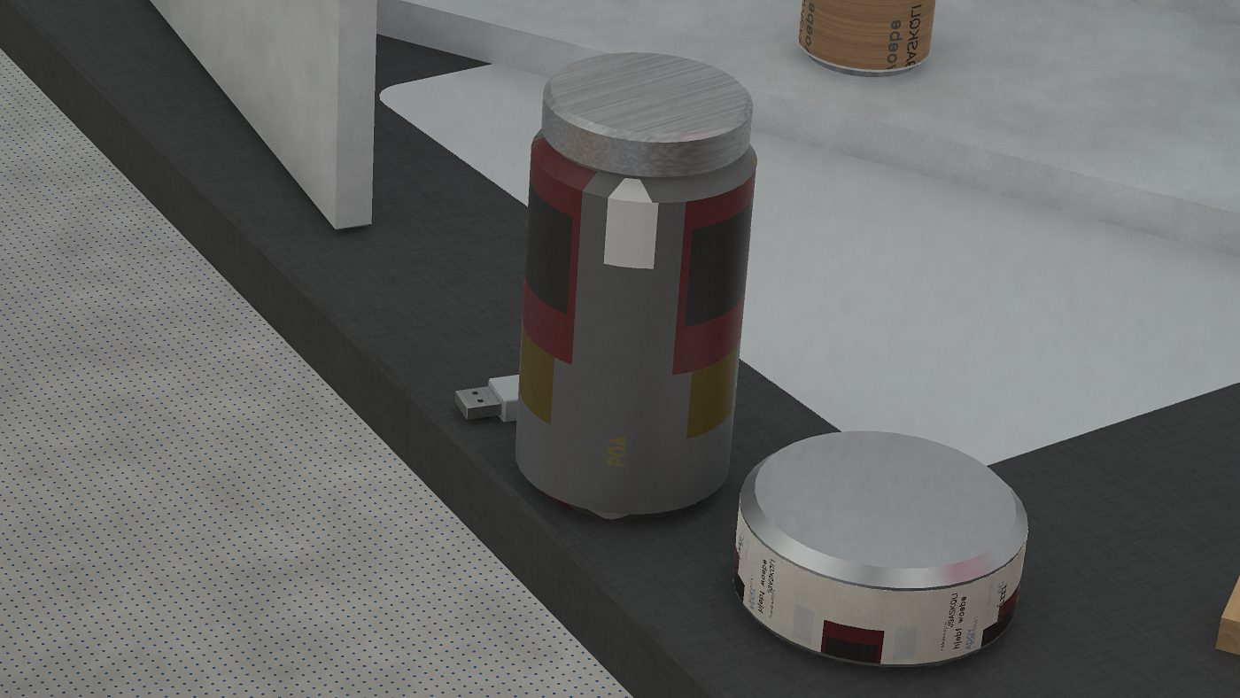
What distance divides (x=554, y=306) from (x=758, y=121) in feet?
1.008

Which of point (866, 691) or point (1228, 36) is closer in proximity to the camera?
point (866, 691)

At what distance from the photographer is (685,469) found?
929 millimetres

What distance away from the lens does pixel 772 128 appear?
119.3 centimetres

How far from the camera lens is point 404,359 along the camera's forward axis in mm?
1019

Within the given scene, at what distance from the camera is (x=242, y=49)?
1.163 metres

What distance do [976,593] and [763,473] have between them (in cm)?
7.5

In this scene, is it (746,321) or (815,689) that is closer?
(815,689)

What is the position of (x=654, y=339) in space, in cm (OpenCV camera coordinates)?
(1.0, -0.3, 90.1)

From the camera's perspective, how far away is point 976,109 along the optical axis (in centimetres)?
118.7

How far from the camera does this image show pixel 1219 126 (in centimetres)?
118.7

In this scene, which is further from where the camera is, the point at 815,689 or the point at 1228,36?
the point at 1228,36

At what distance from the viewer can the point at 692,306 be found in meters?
0.900

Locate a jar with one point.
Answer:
[634,284]

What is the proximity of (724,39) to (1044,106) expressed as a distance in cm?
13.4

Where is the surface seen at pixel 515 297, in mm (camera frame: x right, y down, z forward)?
(-36, -18, 1063)

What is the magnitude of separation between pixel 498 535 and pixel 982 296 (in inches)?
8.76

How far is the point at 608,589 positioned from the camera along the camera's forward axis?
0.905m
